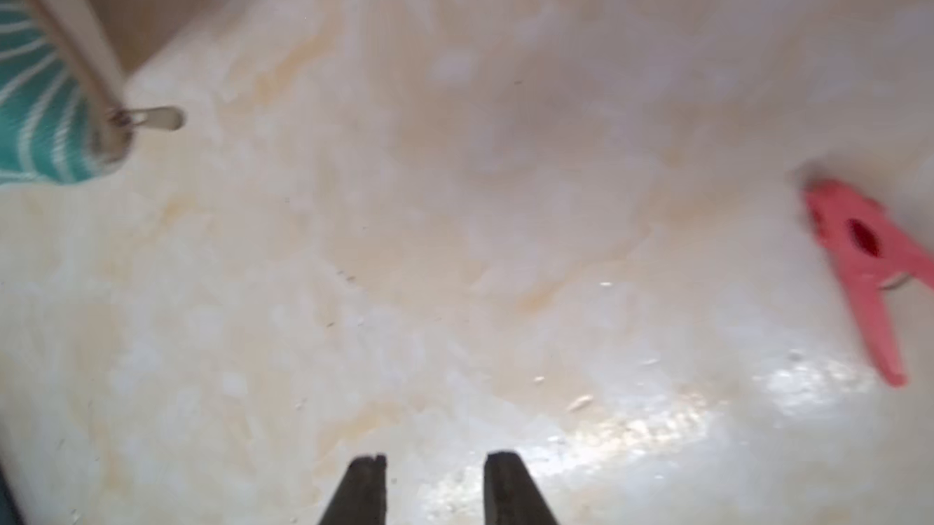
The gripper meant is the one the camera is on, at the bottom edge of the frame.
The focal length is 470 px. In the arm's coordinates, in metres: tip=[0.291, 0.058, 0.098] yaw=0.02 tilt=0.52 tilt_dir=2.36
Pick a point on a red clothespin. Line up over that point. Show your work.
Red clothespin: pixel (875, 253)
Where the gripper would land: (530, 348)
Error right in the picture ≈ 0.098 m
Error up in the picture ≈ 0.040 m
Picture right, in the arm's axes = (cos(yaw), sin(yaw)) = (cos(0.02), sin(0.02)) = (1.000, 0.020)
Picture up, in the arm's axes = (-sin(yaw), cos(yaw)) = (-0.020, 1.000)
Move = error right · picture right + error up · picture up = 0.098 · (1.000, 0.020) + 0.040 · (-0.020, 1.000) = (0.097, 0.042) m
Goal = tip + move = (0.291, 0.058) + (0.097, 0.042) = (0.388, 0.100) m
Length of the move = √(0.097² + 0.042²) = 0.106 m
Already lined up (within 0.02 m)? 0.106 ≥ 0.02, so no
